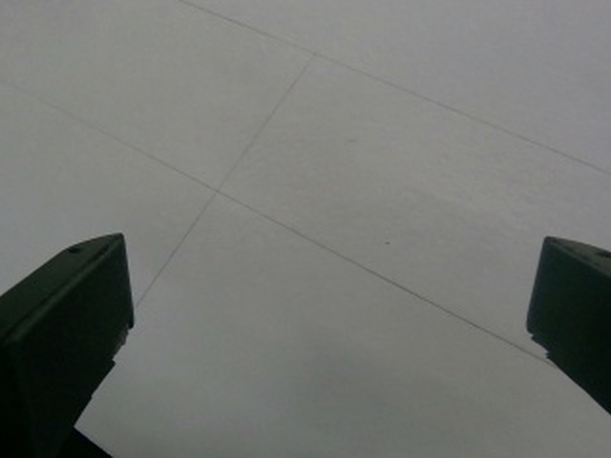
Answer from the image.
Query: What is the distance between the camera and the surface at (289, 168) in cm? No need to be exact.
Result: 19 cm
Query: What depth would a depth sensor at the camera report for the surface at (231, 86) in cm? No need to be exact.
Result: 21 cm
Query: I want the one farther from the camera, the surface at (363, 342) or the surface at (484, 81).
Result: the surface at (484, 81)
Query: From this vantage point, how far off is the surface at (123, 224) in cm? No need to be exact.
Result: 18 cm
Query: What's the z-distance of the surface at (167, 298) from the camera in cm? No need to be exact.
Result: 17 cm
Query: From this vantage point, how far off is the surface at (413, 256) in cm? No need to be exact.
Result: 18 cm
